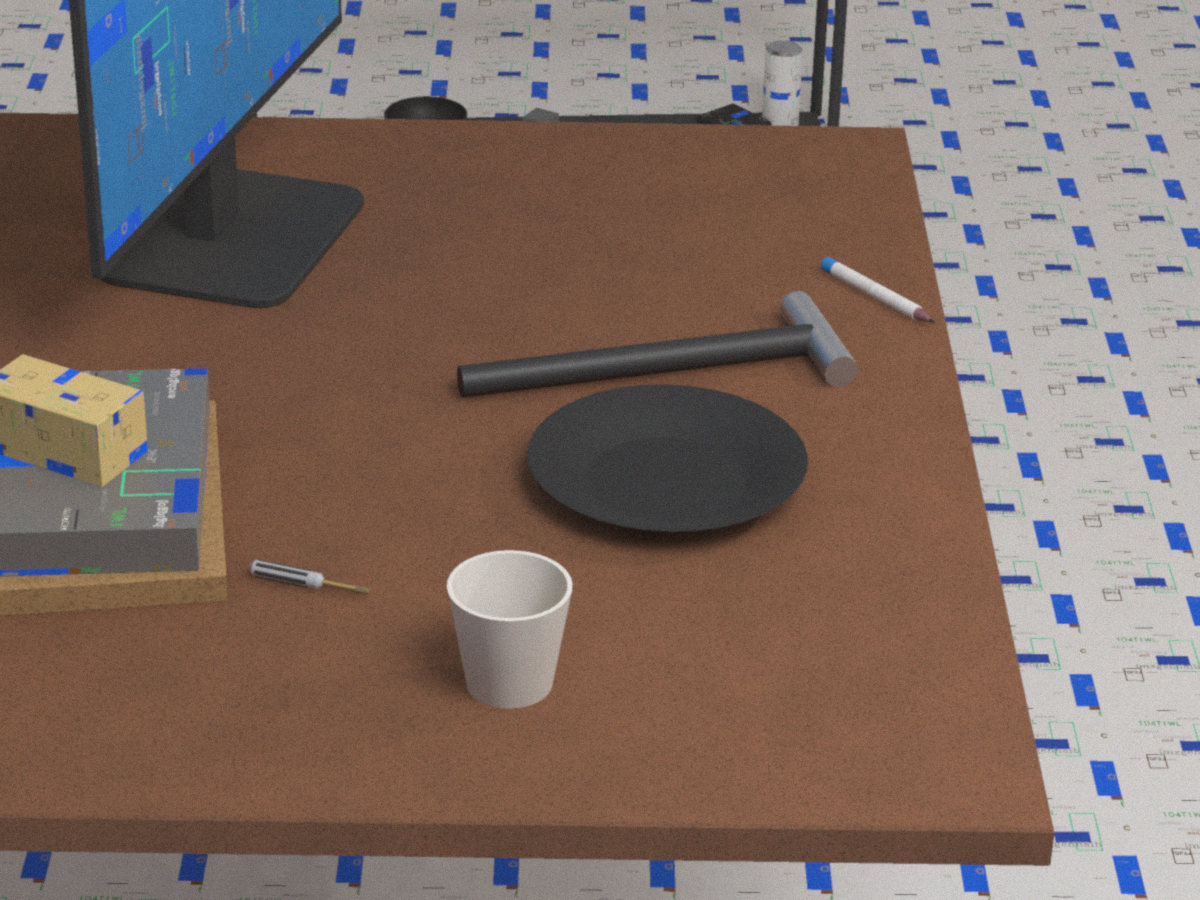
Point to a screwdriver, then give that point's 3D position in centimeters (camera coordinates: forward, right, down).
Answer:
[296, 576], at (198.3, -21.0, 8.7)

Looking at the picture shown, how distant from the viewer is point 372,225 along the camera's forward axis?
8.066ft

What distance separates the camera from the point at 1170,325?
3719 millimetres

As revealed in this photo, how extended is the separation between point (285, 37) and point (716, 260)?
419 millimetres

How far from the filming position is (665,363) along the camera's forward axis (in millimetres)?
2235

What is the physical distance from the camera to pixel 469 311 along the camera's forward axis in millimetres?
2331

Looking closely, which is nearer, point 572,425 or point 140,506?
point 140,506

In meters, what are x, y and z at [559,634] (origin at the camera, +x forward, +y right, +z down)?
(1.858, -0.026, 0.119)

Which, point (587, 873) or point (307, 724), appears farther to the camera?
point (587, 873)

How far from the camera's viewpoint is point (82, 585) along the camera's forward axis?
76.69 inches

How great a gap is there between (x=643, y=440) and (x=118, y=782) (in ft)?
1.75

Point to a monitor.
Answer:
(180,138)

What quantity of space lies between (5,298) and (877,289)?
711 millimetres

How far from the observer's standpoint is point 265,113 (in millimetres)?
4220

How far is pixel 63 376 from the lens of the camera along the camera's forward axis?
2013 millimetres

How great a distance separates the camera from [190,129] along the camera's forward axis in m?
2.29

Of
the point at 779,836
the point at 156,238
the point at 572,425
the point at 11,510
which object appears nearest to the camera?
the point at 779,836

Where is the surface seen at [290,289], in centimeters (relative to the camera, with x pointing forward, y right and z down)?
(234.0, -25.2, -13.1)

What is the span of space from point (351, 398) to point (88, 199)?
0.822ft
